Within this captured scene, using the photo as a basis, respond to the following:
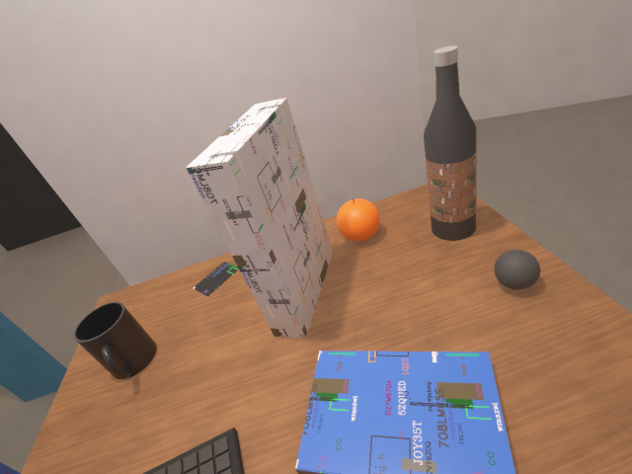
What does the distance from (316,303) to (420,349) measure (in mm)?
182

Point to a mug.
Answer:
[116,340]

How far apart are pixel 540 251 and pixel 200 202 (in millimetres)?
699

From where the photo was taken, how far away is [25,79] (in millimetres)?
643

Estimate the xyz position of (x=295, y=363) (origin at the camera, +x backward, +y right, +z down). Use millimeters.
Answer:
(-499, -29, 180)

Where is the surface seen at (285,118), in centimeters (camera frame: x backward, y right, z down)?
(-50.4, -4.3, -17.1)

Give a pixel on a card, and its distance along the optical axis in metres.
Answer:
(215, 278), 0.707 metres

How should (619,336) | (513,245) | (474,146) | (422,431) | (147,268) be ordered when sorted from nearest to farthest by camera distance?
1. (422,431)
2. (619,336)
3. (474,146)
4. (513,245)
5. (147,268)

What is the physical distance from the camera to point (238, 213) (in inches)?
15.90

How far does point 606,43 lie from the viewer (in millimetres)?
2098

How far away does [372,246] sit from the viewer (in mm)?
661

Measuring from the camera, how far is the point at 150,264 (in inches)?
35.52

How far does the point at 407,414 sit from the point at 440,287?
0.216 m

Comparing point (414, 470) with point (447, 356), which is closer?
point (414, 470)

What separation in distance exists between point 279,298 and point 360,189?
504 mm

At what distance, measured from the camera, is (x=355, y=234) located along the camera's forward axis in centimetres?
64.7

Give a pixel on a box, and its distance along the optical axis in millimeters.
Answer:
[268, 213], 438 millimeters

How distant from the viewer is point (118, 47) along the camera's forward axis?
2.122 ft

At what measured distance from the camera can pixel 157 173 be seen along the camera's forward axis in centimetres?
78.3

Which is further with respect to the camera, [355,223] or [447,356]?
[355,223]

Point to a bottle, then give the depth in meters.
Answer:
(450, 154), 0.521 meters
